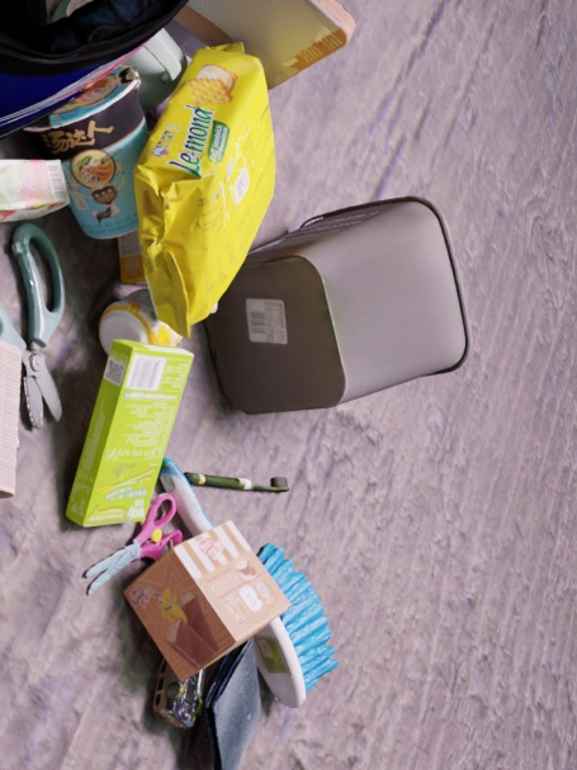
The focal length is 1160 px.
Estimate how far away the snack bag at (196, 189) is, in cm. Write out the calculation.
Endpoints: (260, 63), (151, 301)
Actual size ≈ 22.7 cm
Apparent size = √((260 − 151)² + (301 − 63)²) = 262 px
Distance = focal length × actual size / apparent size = 1160 × 22.7 / 262 = 100.5 cm
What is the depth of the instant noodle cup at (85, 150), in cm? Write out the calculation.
Endpoints: (66, 103), (136, 230)
Actual size ≈ 12.3 cm
Apparent size = √((136 − 66)² + (230 − 103)²) = 145 px
Distance = focal length × actual size / apparent size = 1160 × 12.3 / 145 = 98.4 cm
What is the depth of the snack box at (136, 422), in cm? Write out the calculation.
Endpoints: (153, 345), (102, 527)
Actual size ≈ 15.9 cm
Apparent size = √((153 − 102)² + (527 − 345)²) = 189 px
Distance = focal length × actual size / apparent size = 1160 × 15.9 / 189 = 97.6 cm
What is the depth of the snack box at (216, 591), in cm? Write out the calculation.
Endpoints: (148, 634), (258, 558)
Actual size ≈ 11.7 cm
Apparent size = √((258 − 148)² + (634 − 558)²) = 134 px
Distance = focal length × actual size / apparent size = 1160 × 11.7 / 134 = 101.3 cm
